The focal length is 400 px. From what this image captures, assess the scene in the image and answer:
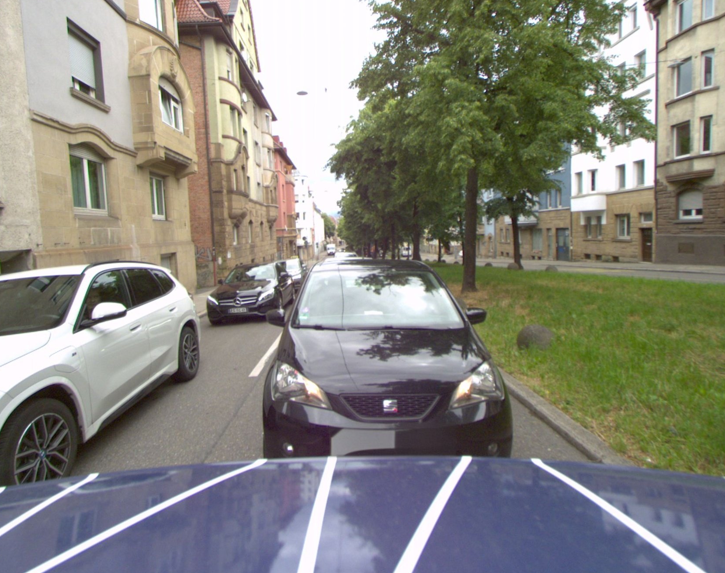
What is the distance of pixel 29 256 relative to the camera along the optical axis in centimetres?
790

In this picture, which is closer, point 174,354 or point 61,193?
point 174,354

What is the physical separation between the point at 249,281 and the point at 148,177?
5717 mm

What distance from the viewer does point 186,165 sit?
14.9 m

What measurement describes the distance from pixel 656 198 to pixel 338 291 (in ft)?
89.9

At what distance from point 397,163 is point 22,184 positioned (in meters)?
10.7

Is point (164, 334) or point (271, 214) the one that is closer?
point (164, 334)

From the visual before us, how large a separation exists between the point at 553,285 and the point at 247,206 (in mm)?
17985

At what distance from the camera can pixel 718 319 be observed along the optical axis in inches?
272

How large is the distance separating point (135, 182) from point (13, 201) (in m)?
5.03

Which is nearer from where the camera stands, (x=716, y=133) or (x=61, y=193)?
(x=61, y=193)

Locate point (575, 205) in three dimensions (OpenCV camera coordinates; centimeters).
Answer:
(1554, -608, 3046)

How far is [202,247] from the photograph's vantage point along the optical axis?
71.5ft

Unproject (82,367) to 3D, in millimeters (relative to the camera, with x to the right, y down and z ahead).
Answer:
(-2232, 640, 3032)

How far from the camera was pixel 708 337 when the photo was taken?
19.3ft

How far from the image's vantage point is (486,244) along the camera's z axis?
172ft

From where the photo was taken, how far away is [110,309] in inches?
154

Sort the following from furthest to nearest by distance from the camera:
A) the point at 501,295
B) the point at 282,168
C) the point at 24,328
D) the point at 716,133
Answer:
the point at 282,168
the point at 716,133
the point at 501,295
the point at 24,328

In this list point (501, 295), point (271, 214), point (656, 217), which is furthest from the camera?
point (271, 214)

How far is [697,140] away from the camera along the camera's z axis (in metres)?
20.8

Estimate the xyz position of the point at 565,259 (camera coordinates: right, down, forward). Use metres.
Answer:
(16.68, -2.38, 34.63)

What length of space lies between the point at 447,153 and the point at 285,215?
135ft

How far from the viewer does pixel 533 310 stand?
8556 millimetres
